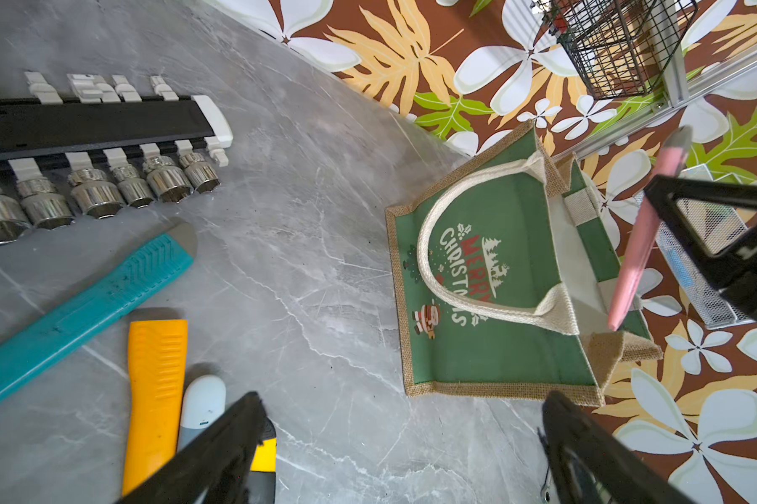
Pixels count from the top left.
Where, left or right, would the teal cutter be in a left-right mirrored copy of the picture? -> right
If this photo were flipped horizontally, would the teal cutter appear on the left or right side of the gripper? -> right
